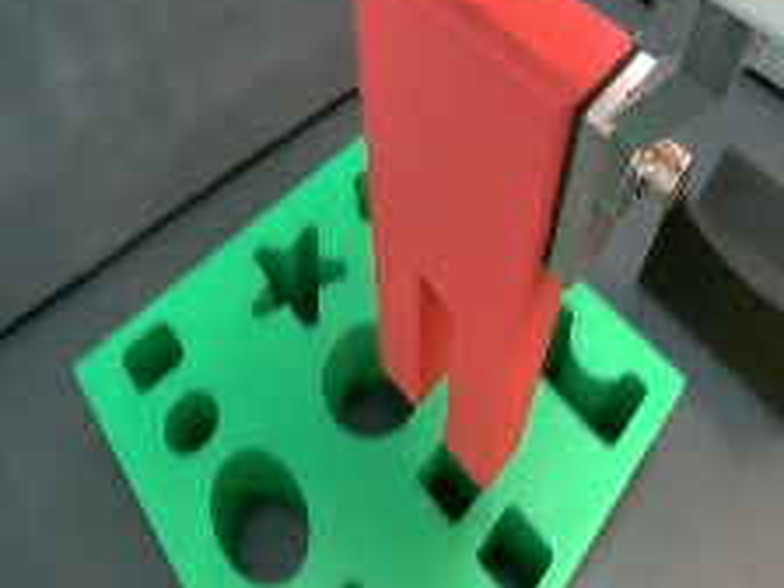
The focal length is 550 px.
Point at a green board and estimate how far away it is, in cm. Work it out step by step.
Location: (246, 390)
Endpoints: (138, 317), (560, 586)
Apparent span = sqrt((560 - 138)**2 + (586 - 317)**2) = 500 px
True span ~ 24.1 cm
Distance from the camera = focal length * true span / apparent span = 550 * 24.1 / 500 = 26.5 cm
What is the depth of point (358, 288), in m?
0.314
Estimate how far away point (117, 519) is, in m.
0.297
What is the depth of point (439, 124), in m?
0.135
